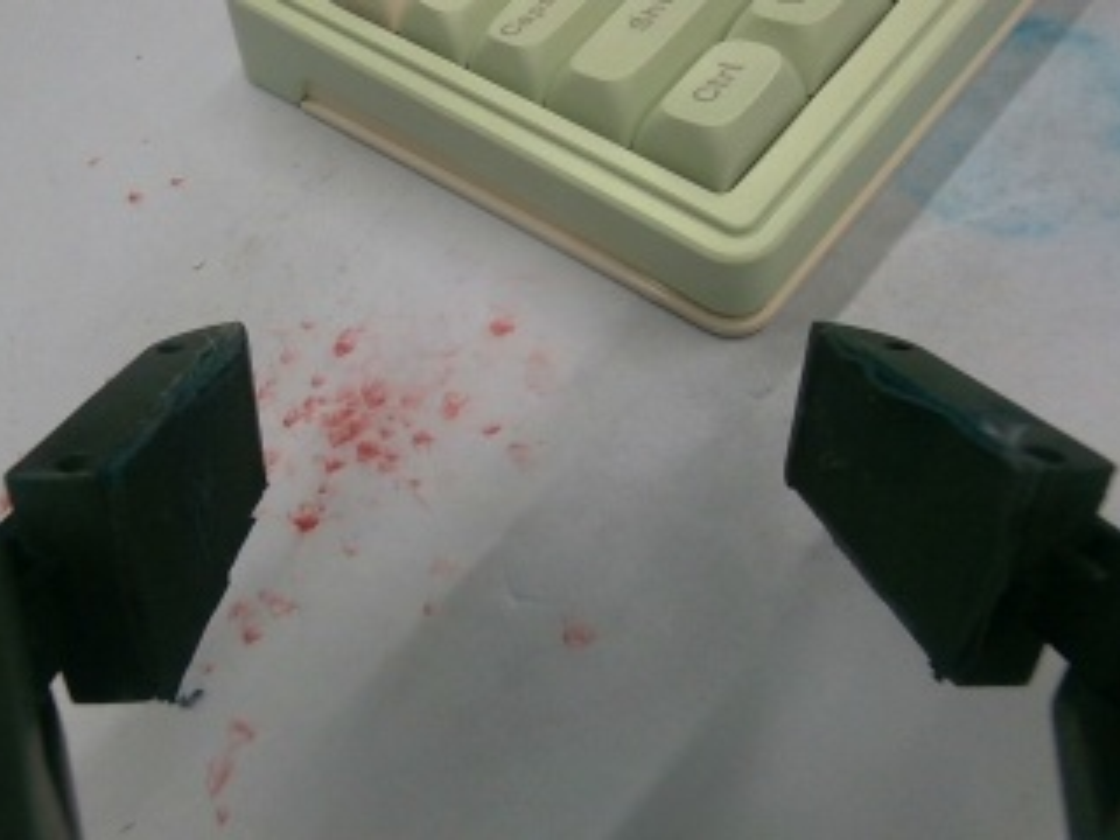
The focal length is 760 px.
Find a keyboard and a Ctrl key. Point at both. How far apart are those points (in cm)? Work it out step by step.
Keyboard: at (684, 131), depth ≈ 11.5 cm
Ctrl key: at (736, 99), depth ≈ 11.3 cm
Difference in the image plane ≈ 0.9 cm
Depth difference = 11.5 - 11.3 = 0.2 cm
Straight-line distance = sqrt(difference in the image plane^2 + depth difference^2) = sqrt(0.9^2 + 0.2^2) = 0.9 cm
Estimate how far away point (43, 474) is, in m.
0.070
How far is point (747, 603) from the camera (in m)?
0.110
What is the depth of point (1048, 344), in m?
0.114
